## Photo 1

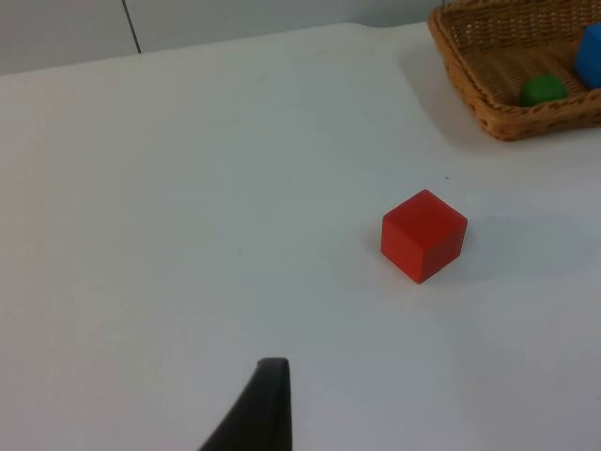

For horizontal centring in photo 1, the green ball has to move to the left.
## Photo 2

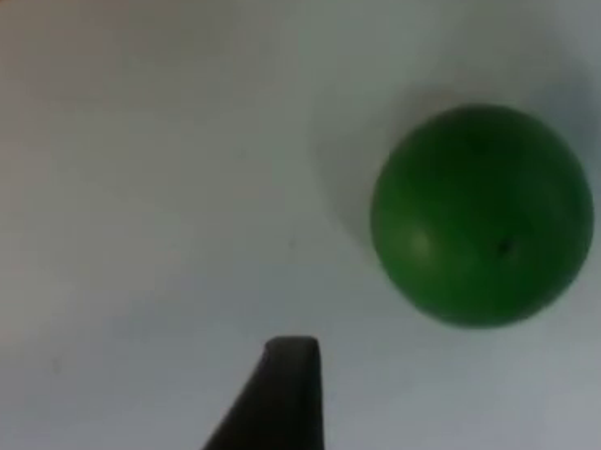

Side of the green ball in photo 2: right.
